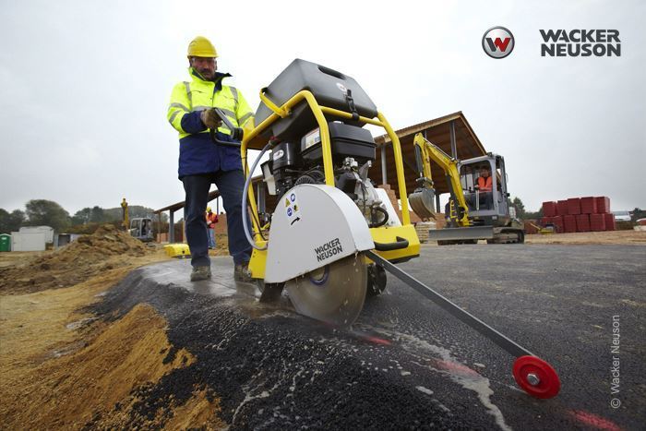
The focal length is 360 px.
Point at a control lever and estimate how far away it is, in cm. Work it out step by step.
Pixel: (230, 126)
Opposite edges: (212, 108), (238, 147)
Span in pixels = sqrt((238 - 212)^2 + (147 - 108)^2) = 47 px
Actual span ≈ 21.8 cm
Depth = focal length * actual span / span in pixels = 360 * 21.8 / 47 = 167.0 cm
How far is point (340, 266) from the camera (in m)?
1.210
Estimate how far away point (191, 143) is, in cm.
216.3
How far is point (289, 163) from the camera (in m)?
1.643
